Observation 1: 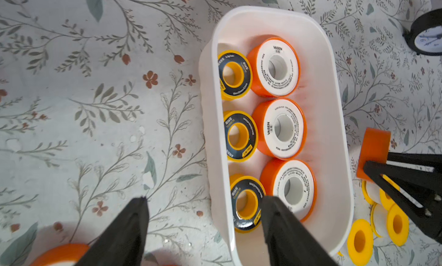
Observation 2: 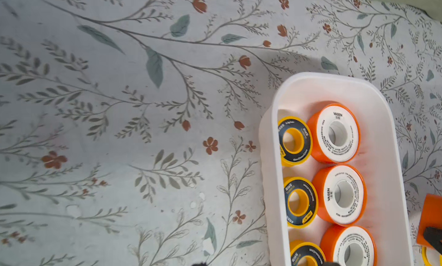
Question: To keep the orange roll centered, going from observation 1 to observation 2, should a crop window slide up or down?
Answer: Down.

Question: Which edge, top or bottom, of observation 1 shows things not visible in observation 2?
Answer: Bottom.

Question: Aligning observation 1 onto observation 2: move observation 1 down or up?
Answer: Down.

